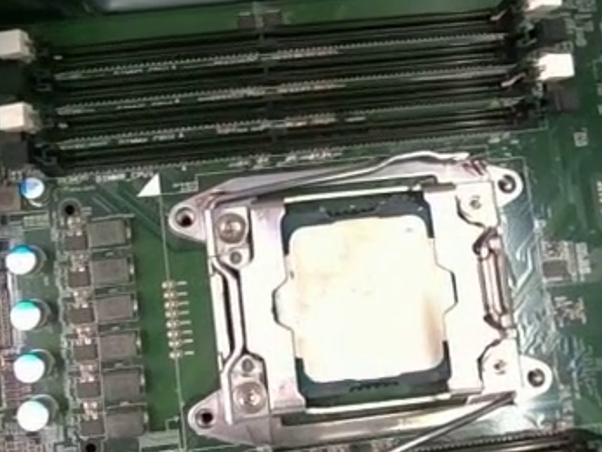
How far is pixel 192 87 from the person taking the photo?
0.20 metres

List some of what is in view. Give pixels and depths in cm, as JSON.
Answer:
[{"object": "cpu", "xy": [374, 303], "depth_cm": 19.2}]

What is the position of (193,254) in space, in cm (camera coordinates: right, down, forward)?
(-3.1, 0.8, 19.6)

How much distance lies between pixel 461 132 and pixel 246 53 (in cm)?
6.8

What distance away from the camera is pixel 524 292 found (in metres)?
0.20

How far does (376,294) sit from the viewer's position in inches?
7.55

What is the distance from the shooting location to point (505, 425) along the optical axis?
0.20 m

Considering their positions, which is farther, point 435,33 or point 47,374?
point 435,33

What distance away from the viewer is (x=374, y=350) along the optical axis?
19.0 centimetres

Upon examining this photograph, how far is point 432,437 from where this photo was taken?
0.20m

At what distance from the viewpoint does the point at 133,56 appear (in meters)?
0.20

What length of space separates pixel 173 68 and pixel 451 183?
0.286 ft

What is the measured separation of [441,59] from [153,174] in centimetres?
9.1

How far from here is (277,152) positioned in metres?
0.20

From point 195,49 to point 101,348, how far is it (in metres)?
0.09

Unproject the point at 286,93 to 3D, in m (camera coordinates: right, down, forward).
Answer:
(-0.005, -0.039, 0.203)

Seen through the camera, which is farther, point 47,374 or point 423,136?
point 423,136
